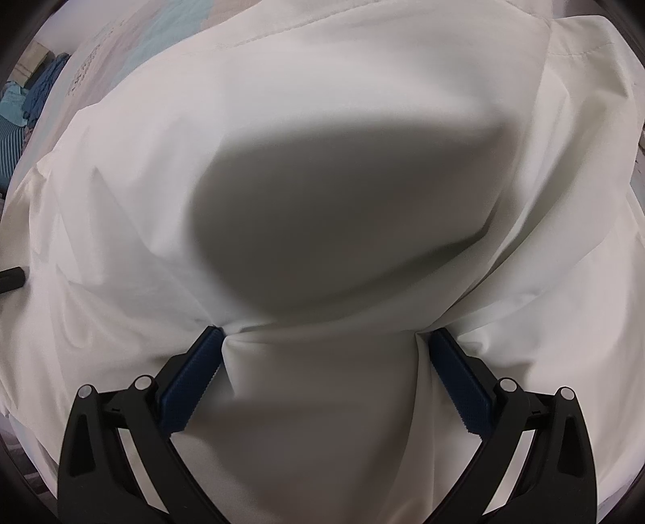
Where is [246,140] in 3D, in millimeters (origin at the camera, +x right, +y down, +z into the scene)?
(-28, -43, 77)

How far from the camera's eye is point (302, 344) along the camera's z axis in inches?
3.96

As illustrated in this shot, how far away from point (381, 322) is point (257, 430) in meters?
0.072

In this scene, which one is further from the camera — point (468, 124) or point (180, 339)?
point (180, 339)

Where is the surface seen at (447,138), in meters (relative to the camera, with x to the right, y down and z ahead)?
(0.043, -0.045, 0.074)

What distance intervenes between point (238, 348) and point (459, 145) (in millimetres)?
121

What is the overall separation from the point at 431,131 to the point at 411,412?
117 millimetres

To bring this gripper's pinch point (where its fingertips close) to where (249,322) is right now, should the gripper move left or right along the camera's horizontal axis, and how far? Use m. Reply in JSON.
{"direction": "left", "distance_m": 0.035}

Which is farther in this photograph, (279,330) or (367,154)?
(279,330)

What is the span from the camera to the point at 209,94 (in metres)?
0.072

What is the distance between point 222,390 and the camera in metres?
0.092

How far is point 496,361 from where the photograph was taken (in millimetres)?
95

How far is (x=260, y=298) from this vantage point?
0.335ft

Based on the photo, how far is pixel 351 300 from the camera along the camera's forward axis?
0.102 metres

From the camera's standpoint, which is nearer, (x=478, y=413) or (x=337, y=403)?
(x=478, y=413)

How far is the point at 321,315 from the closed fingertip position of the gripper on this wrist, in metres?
0.030

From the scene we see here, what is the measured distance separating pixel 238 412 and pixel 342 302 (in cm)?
6.8

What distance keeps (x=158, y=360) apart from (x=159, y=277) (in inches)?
1.62

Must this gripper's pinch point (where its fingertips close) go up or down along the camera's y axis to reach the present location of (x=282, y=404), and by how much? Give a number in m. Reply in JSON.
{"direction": "down", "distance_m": 0.023}

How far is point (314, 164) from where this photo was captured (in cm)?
8.0

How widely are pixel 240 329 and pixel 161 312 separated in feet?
0.139

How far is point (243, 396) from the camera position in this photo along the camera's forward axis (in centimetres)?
9.1

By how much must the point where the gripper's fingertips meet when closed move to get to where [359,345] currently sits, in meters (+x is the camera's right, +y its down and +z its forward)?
(0.013, -0.001, -0.027)

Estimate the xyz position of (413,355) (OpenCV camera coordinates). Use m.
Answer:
(0.039, 0.041, 0.101)

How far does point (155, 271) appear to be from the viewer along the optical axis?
0.098m
